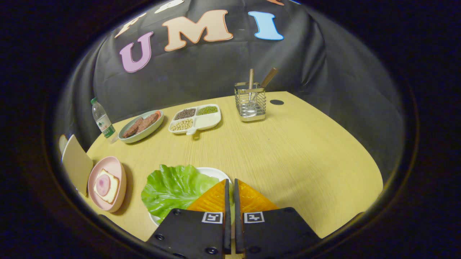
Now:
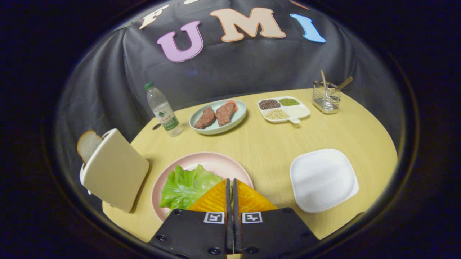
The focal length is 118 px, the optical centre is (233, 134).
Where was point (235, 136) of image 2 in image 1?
[142, 145]
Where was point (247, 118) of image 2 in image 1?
[160, 128]
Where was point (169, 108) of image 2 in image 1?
[106, 119]
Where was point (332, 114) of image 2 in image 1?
[256, 121]
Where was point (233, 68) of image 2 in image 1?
[173, 77]
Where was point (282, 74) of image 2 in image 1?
[221, 80]
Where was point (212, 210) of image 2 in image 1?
on the gripper
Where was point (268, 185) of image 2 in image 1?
hidden
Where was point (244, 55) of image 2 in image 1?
[183, 63]
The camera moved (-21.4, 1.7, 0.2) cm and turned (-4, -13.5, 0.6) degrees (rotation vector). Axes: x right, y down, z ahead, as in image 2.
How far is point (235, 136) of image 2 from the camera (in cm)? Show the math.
Same point in image 1: (142, 145)
Lens distortion: too large to triangulate
Depth by eye ≈ 34.4 cm
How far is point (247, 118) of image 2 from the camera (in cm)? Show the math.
Same point in image 1: (160, 128)
Lens distortion: too large to triangulate
Depth by eye ≈ 40.1 cm
